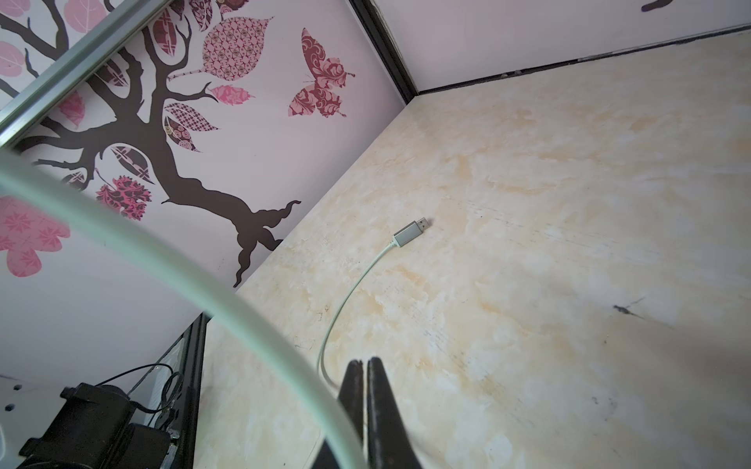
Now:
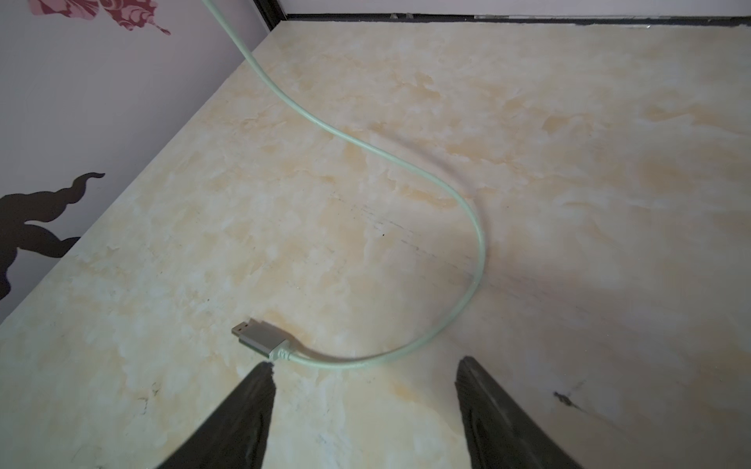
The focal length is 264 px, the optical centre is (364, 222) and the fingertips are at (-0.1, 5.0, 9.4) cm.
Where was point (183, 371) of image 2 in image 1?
[343, 299]
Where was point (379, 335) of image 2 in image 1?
[473, 275]
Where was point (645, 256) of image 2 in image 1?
[723, 209]
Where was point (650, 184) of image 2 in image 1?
[736, 155]
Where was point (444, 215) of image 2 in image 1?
[532, 199]
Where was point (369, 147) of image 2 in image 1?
[475, 164]
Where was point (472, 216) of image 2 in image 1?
[555, 198]
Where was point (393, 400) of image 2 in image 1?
[480, 312]
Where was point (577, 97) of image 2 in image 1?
[668, 100]
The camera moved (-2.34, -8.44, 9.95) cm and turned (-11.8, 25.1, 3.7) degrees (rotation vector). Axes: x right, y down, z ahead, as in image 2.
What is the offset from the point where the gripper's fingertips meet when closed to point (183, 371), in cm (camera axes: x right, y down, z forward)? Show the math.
Match in image 1: (343, 299)
Lens distortion: small
With the camera's turn undone = (343, 299) rotated by (11.8, -25.1, -3.7) degrees = (221, 254)
Disparity in y = 254 - 371 = -117 px
Pixels from centre = 254 - 222 = 32 px
Depth = (focal length · move down - pixels from centre · move ahead) / disparity = (264 · (-8.44) - 32 · 9.95) / (-117) = (-2228.16 - 318.4) / (-117) = -2546.56 / (-117) = 21.8 cm
Right of the camera ≈ -14.9 cm
Down from the camera ≈ 11.6 cm
Offset = (right, down, depth) - fingertips = (-14.9, 11.6, 21.8) - (-0.1, 5.0, 9.4) = (-14.8, 6.6, 12.4) cm
If I closed now, would that point be between the fingertips? no
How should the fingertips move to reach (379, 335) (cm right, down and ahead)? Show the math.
Match in image 1: (473, 275)
Lens distortion: small
With the camera's turn undone = (473, 275) rotated by (11.8, -25.1, -3.7) degrees = (352, 214)
Disparity in y = 214 - 335 = -121 px
Pixels from centre = 214 - 222 = -8 px
Depth = (focal length · move down - pixels from centre · move ahead) / disparity = (264 · (-8.44) - (-8) · 9.95) / (-121) = (-2228.16 - (-79.6)) / (-121) = -2148.56 / (-121) = 17.8 cm
Right of the camera ≈ 1.0 cm
Down from the camera ≈ 7.2 cm
Offset = (right, down, depth) - fingertips = (1.0, 7.2, 17.8) - (-0.1, 5.0, 9.4) = (1.1, 2.2, 8.4) cm
If I closed now, would that point be between the fingertips? no
